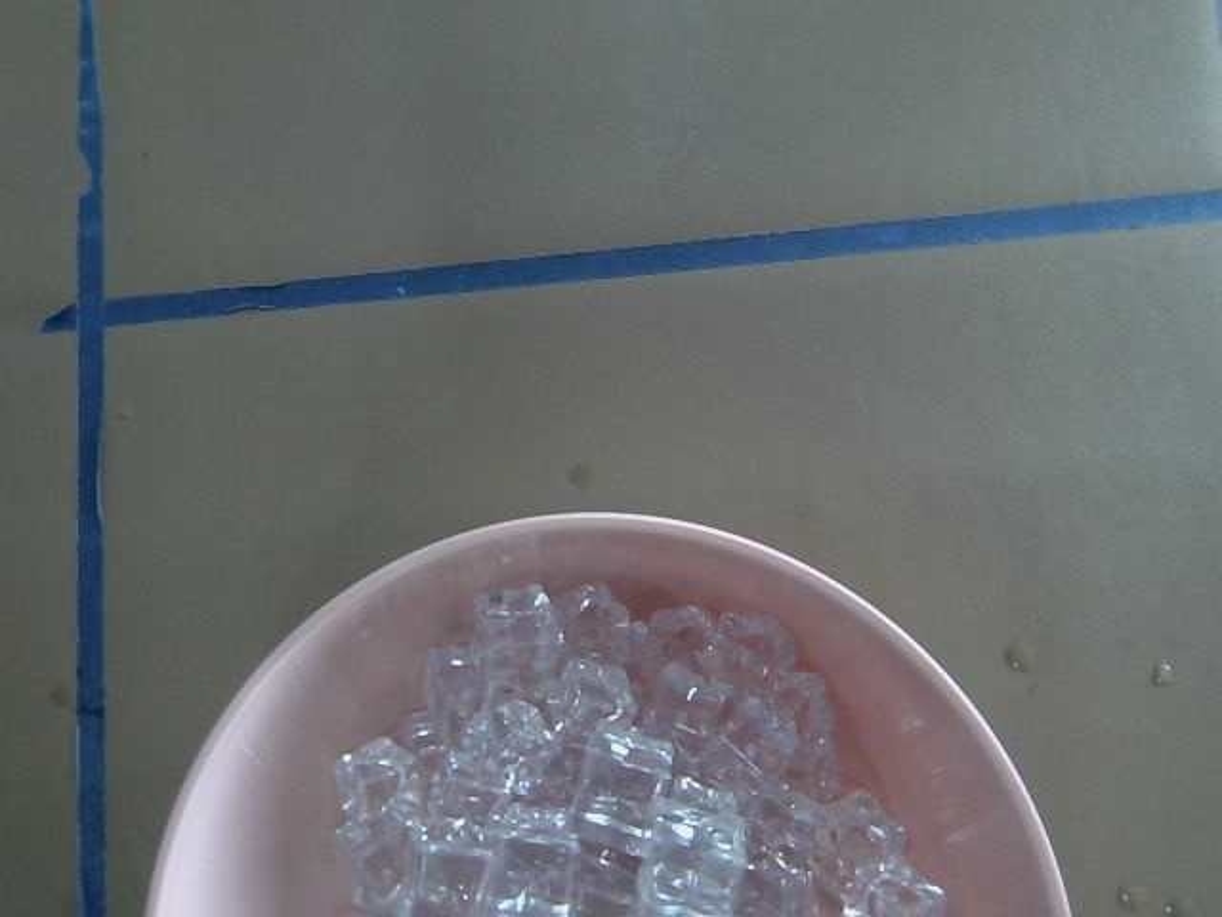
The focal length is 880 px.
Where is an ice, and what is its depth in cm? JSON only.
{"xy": [625, 768], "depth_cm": 24.5}
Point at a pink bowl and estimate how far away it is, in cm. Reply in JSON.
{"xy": [249, 845], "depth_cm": 22.4}
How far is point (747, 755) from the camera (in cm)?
24.6
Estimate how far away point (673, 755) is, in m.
0.247
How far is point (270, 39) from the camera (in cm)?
32.5
